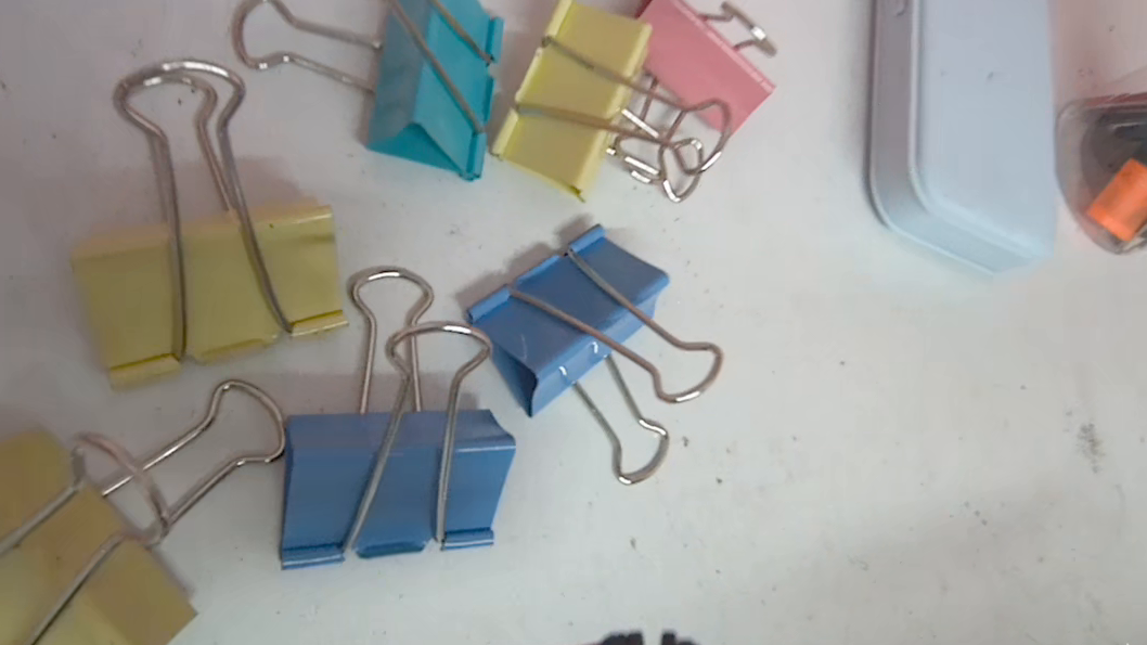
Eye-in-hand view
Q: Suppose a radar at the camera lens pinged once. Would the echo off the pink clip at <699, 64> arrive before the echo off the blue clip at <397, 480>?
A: no
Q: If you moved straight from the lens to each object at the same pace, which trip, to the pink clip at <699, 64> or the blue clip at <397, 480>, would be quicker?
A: the blue clip
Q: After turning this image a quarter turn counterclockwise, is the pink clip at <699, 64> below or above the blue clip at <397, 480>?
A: above
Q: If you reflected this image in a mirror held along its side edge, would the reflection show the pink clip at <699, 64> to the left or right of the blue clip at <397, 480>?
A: left
